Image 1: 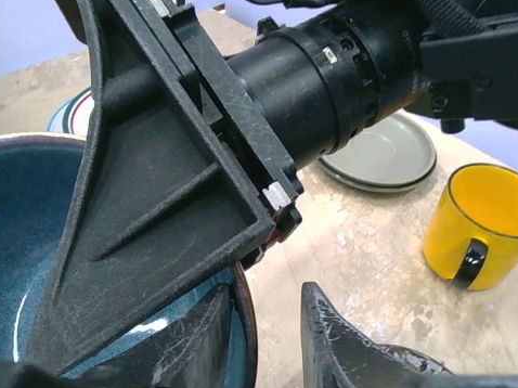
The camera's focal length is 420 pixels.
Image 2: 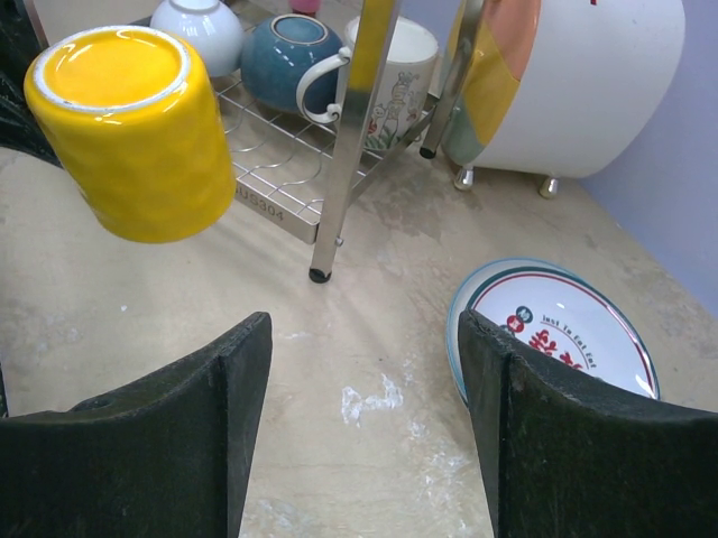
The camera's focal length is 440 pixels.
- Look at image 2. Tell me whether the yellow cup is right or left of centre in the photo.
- left
